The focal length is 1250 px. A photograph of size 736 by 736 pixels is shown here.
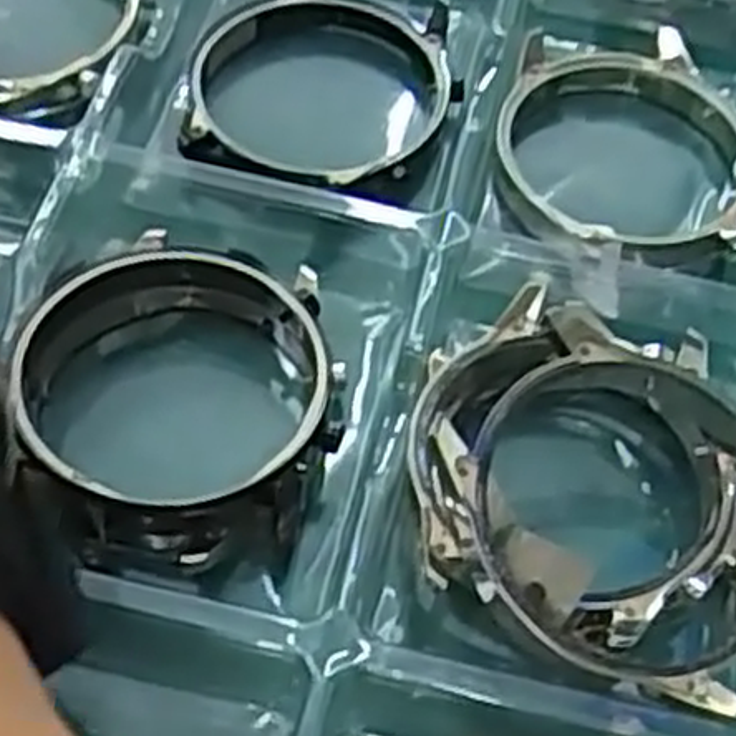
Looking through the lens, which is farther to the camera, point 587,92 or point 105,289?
point 587,92

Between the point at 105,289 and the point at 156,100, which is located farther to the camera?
the point at 156,100

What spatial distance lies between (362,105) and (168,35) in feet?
0.14

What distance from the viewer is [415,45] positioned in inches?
9.28

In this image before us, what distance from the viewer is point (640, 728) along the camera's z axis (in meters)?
0.16

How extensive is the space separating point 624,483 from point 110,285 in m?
0.09

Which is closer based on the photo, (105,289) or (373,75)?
(105,289)

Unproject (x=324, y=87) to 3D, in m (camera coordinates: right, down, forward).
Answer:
(-0.008, -0.054, 0.246)

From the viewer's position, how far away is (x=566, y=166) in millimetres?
231

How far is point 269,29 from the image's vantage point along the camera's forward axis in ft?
0.79

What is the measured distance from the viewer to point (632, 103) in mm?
239

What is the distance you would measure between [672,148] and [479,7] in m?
0.05

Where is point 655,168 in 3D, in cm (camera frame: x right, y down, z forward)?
(5.3, -3.7, 23.2)

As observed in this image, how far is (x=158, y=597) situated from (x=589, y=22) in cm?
15.1

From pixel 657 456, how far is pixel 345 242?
0.06 metres

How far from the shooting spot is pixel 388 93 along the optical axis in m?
0.25

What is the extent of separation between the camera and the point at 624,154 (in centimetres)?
23.2

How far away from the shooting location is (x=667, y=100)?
23.6 centimetres

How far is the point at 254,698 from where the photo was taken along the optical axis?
6.64 inches

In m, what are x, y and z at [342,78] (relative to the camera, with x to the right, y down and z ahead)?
(-0.005, -0.056, 0.246)

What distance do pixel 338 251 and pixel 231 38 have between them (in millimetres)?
49
